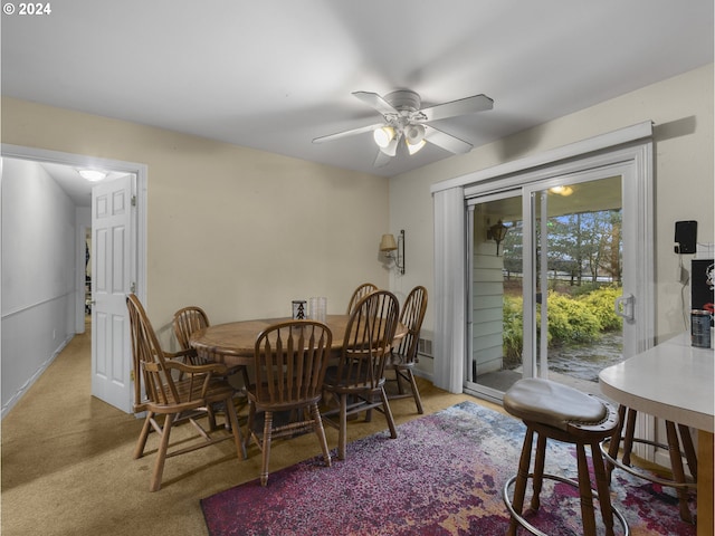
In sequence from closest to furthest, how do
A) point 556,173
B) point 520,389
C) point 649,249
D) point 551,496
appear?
point 520,389
point 551,496
point 649,249
point 556,173

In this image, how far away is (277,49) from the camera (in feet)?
5.94

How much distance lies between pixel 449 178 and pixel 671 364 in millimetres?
2570

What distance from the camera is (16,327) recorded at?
3078 millimetres

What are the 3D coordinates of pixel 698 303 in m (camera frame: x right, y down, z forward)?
(1.94, 0.20, 1.90)

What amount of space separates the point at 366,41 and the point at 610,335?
2.59 meters

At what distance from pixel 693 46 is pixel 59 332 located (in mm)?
7311

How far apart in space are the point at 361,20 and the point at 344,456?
2.45m

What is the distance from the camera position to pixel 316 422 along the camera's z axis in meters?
2.11

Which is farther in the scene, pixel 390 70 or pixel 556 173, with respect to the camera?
pixel 556 173

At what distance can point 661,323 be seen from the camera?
6.92 feet

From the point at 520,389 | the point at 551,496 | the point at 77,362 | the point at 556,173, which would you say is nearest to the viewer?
the point at 520,389

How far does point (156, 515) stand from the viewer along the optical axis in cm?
167

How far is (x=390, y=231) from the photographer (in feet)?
14.1

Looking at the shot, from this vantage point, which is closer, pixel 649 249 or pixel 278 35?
pixel 278 35

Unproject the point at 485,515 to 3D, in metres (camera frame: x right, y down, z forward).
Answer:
(0.63, 1.23, 1.66)

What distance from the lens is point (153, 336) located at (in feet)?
6.15

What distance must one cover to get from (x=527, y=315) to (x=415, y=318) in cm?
96

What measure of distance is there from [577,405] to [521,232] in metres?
1.99

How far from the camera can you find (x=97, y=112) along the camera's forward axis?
8.30 feet

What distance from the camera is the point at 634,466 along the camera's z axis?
207 cm

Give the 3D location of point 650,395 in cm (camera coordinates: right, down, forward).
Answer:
(83, 36, 95)

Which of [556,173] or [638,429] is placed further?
[556,173]
